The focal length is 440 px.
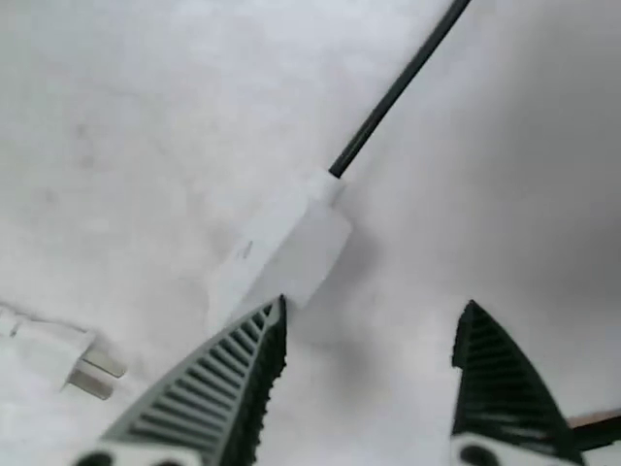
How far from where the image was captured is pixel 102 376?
17.1cm

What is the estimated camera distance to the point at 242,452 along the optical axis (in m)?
0.084

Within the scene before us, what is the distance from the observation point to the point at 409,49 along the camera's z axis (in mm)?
122

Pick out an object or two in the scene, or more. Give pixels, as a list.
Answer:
- black cord [389, 98]

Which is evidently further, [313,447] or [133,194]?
[313,447]

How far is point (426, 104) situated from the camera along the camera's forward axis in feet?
0.416

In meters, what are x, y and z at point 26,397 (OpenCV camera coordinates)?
(-0.115, 0.066, 0.177)

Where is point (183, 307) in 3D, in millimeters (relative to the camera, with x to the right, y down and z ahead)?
(-46, 26, 157)

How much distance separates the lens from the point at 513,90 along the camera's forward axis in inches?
4.88

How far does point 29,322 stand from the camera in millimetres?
162

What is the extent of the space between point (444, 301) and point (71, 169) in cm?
13.0

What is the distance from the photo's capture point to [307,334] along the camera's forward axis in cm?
15.8

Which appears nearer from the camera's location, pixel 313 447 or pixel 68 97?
pixel 68 97

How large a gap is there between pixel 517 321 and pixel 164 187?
12.7cm

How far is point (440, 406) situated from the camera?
0.166m

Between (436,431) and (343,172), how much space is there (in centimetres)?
11.0

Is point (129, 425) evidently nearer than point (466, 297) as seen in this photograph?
Yes

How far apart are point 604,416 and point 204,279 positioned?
155 mm
